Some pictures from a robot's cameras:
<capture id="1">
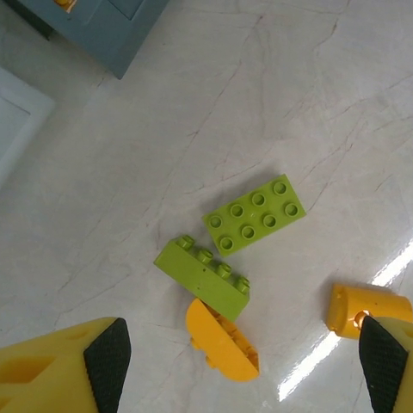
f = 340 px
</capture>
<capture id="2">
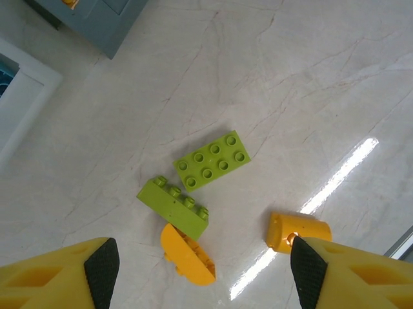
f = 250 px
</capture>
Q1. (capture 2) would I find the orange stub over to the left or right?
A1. right

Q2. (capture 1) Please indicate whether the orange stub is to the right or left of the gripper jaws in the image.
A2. right

